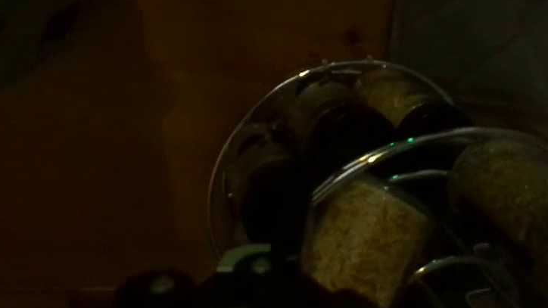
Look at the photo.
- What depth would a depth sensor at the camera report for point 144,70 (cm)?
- It's 34.2 centimeters away.
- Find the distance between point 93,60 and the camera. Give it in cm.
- Estimated at 33.5 centimeters.
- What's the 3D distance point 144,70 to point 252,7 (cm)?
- About 7.4 centimeters apart.
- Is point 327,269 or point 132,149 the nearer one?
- Point 327,269 is in front.
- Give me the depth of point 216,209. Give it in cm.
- I'd say 37.7 centimeters.
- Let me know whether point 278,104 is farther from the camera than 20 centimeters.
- yes
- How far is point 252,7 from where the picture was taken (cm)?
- 33.8 centimeters.
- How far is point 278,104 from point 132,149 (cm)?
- Just about 9.3 centimeters.
